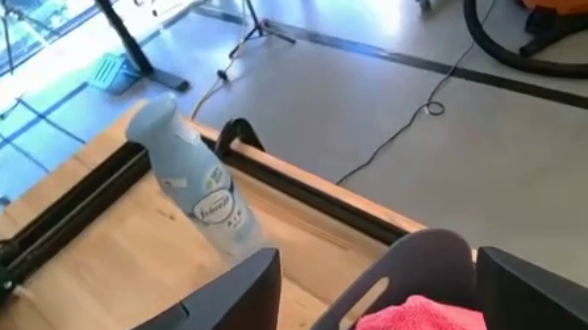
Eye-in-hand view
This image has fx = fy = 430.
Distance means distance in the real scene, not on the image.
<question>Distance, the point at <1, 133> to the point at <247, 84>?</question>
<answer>Going straight from the point at <1, 133> to the point at <247, 84> covers 155 cm.</answer>
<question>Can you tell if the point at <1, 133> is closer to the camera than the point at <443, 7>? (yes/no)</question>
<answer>No.</answer>
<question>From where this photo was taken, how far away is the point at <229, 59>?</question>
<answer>Seen from the camera, the point at <229, 59> lies at a depth of 266 cm.</answer>
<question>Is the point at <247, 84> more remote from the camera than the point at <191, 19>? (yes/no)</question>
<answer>No.</answer>
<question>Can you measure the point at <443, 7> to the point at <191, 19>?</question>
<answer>From the point at <443, 7> to the point at <191, 19> it is 176 cm.</answer>
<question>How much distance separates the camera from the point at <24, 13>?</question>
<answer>The point at <24, 13> lies at roughly 327 cm from the camera.</answer>
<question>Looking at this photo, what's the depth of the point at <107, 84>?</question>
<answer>The point at <107, 84> appears at a camera distance of 275 cm.</answer>
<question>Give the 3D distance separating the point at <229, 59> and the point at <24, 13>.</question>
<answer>As the crow flies, the point at <229, 59> to the point at <24, 13> is 166 cm.</answer>
